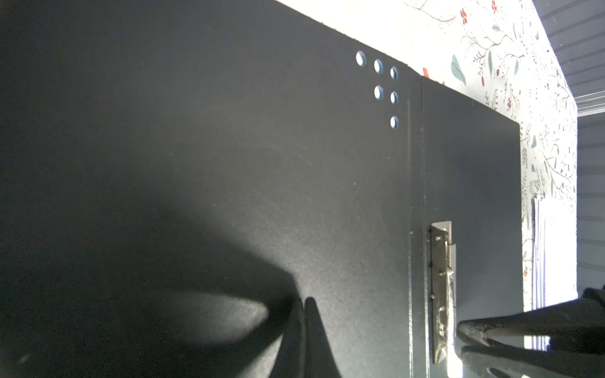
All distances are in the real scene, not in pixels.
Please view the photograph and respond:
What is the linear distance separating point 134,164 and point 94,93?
0.071 ft

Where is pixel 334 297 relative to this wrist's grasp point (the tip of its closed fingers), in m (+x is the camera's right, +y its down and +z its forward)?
(0.017, 0.001, 0.015)

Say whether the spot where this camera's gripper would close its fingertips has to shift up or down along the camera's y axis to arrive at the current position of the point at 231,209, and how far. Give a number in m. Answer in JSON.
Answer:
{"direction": "up", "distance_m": 0.043}

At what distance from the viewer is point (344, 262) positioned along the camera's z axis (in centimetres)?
11.3

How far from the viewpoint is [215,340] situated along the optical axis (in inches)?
3.14

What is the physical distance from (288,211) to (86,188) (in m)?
0.067

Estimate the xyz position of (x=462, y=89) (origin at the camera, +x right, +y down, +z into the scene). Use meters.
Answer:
(0.148, -0.086, 0.197)

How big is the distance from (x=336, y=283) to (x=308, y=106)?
0.085 m

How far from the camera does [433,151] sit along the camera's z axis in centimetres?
16.1

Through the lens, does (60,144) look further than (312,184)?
No

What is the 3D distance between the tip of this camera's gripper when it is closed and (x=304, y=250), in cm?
2.4

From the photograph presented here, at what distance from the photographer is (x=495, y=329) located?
0.474 ft

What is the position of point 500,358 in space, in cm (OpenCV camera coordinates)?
(12.2, 9.7, 13.0)

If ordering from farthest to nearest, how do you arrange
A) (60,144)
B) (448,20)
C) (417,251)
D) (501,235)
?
(501,235) > (448,20) > (417,251) > (60,144)

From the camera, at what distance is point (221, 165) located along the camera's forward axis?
82mm

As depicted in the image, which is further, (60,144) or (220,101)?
(220,101)

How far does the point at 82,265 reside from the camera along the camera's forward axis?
0.061 metres

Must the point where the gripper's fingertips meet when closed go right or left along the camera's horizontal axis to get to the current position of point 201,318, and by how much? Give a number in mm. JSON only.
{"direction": "left", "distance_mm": 36}

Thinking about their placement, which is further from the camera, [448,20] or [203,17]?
[448,20]

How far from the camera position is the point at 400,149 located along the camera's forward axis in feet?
0.459

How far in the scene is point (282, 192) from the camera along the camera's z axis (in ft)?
0.314

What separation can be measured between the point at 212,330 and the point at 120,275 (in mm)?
36

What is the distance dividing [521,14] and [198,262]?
0.483 meters

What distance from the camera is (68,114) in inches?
2.38

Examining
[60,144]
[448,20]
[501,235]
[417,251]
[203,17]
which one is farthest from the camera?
[501,235]

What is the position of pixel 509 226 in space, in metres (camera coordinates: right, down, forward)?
(0.238, 0.040, 0.244)

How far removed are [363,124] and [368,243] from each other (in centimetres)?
6.4
